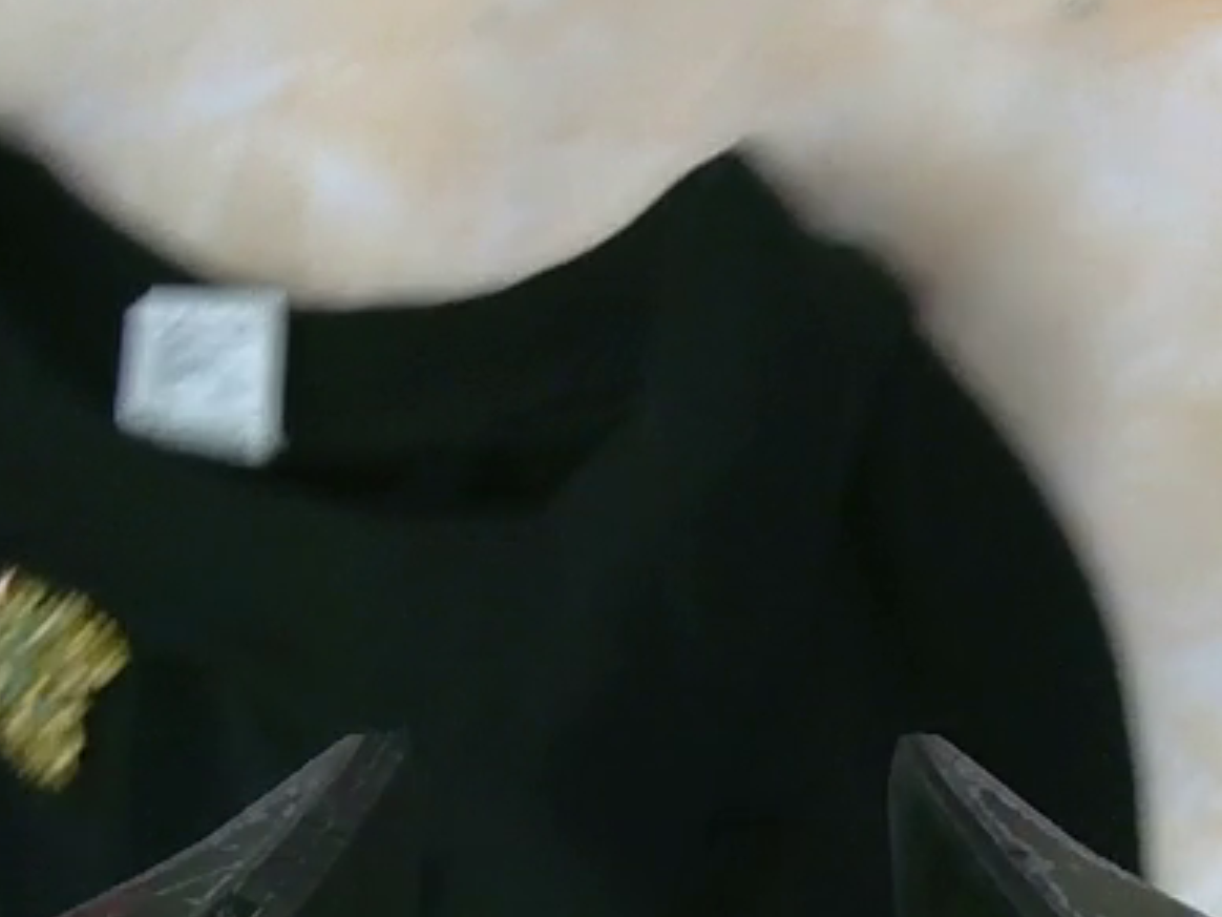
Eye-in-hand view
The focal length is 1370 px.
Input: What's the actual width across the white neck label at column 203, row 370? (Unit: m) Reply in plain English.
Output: It measures about 0.030 m.
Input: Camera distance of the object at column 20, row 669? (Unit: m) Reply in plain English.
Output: Around 0.267 m.
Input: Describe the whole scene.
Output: A black garment with a curved neckline lies on a pale, mottled cream surface. A small whitish square sits at the neckline, and a gold-coloured patch shows at the left edge. Two gripper fingers reach in from the bottom, and the view is rather blurry.
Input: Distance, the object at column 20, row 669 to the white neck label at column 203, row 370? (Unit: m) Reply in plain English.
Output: roughly 0.076 m
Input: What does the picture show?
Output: It shows a blurry close-up of a dark garment on a cream surface, with gripper fingers at the bottom.
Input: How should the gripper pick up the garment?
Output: Pinch a fold of the fabric gently and lift slowly so it doesn't snag or stretch.
